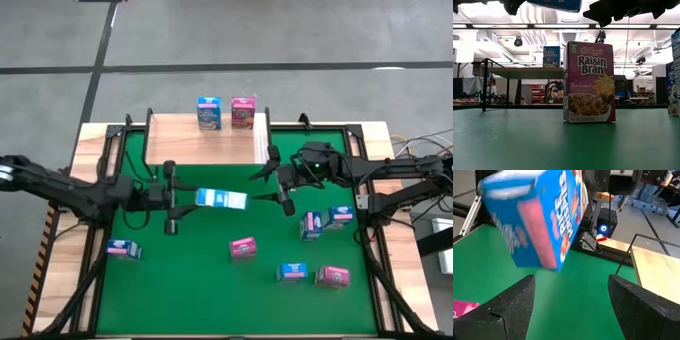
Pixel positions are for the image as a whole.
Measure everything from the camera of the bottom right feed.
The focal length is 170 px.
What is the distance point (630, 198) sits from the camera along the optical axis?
4123mm

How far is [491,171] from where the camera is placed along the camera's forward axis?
54.7cm

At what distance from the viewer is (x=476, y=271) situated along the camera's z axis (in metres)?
0.44

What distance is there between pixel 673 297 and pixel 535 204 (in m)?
0.31

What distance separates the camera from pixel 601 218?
6.511ft

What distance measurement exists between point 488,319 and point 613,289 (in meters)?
0.07

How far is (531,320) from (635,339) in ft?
1.06

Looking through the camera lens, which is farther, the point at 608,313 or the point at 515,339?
the point at 608,313

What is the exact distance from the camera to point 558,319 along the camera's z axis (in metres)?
0.38

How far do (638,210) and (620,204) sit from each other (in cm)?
49.8

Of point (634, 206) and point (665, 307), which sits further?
point (634, 206)

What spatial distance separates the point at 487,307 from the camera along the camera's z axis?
6.3cm

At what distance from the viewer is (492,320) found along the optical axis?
0.178ft

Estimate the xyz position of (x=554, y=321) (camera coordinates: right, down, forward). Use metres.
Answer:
(-0.026, 0.148, 0.376)

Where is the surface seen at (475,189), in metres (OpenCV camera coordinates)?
(-1.687, -1.213, 3.024)

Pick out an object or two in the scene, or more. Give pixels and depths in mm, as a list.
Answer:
- blue box (535, 220): 98 mm

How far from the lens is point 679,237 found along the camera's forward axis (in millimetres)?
3231
